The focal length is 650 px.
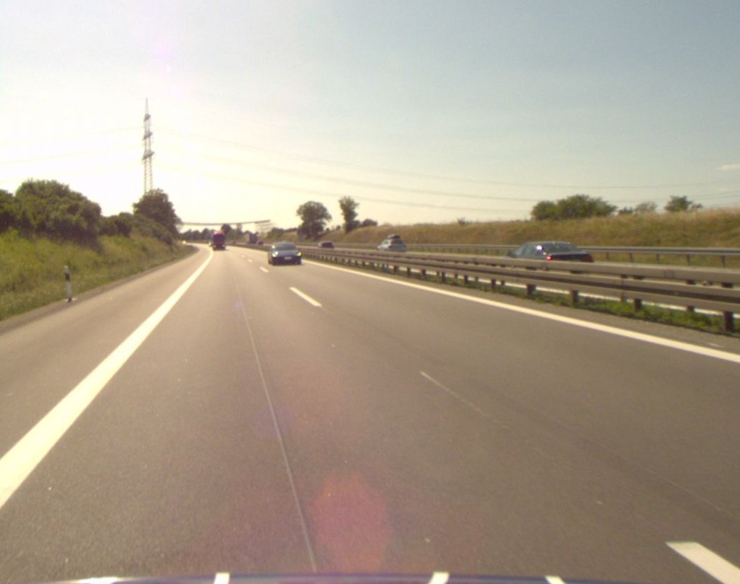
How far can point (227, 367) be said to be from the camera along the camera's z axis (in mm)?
8364

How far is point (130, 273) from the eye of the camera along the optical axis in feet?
112

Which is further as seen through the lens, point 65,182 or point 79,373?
point 65,182

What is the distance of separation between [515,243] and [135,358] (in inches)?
1968

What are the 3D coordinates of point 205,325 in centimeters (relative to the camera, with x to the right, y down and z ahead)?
(-343, 69, 1273)

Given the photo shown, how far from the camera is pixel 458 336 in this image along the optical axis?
11.4 metres

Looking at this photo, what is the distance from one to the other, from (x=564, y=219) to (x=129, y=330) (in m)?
51.1

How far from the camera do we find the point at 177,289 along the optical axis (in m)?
22.2

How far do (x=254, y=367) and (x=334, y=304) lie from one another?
27.6 feet

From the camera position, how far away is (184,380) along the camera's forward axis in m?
7.64

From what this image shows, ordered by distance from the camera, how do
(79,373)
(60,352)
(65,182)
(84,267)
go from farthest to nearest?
1. (65,182)
2. (84,267)
3. (60,352)
4. (79,373)

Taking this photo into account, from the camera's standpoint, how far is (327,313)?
47.8ft

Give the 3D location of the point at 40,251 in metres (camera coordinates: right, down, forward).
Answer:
(-16.54, -1.94, 29.45)

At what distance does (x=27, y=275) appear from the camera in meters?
22.7

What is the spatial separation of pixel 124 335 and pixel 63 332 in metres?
1.65

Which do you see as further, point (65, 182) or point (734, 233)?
point (65, 182)

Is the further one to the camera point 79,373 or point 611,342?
point 611,342

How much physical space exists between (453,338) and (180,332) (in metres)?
4.84

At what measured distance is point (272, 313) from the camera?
14.9 m

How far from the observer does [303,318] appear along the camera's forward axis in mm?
13828

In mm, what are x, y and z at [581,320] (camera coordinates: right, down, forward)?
(3722, 487, 13433)

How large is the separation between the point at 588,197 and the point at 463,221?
2148cm

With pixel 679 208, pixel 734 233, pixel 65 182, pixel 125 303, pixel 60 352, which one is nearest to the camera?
pixel 60 352
